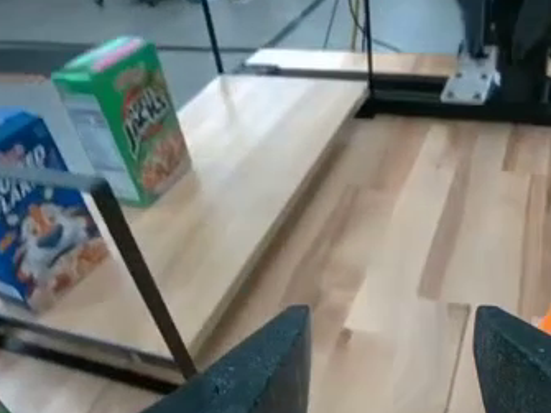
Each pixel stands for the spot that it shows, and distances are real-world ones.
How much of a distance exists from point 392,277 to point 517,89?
282 millimetres

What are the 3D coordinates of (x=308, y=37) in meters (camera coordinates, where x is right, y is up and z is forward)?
(0.206, 1.007, 3.232)

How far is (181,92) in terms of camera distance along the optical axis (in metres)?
2.89

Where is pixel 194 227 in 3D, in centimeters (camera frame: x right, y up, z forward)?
(-6.3, -1.8, 44.3)

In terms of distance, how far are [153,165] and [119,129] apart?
0.159ft

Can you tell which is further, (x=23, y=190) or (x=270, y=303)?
(x=270, y=303)

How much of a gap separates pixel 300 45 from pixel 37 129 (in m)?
2.95

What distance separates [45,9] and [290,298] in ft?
15.36

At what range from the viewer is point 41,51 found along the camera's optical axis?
3.65 metres

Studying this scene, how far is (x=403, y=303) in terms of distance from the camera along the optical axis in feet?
1.29

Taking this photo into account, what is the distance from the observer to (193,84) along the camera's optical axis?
2.94 meters

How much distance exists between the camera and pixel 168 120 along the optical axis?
48.2 cm

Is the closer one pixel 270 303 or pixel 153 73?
pixel 270 303

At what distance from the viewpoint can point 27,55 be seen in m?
3.63

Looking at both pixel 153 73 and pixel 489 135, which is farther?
pixel 489 135

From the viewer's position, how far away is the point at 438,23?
3.15 m

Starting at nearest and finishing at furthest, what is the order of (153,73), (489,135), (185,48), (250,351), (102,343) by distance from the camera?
(250,351), (102,343), (153,73), (489,135), (185,48)

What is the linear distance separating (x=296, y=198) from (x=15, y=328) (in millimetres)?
238

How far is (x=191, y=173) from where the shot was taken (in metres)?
0.51

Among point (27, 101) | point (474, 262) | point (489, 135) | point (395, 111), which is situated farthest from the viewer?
point (27, 101)

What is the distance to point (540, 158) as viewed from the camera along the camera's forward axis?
50.8cm

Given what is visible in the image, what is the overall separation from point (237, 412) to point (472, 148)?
533 mm

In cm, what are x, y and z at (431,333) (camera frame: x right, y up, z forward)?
(11.2, -9.1, 36.6)
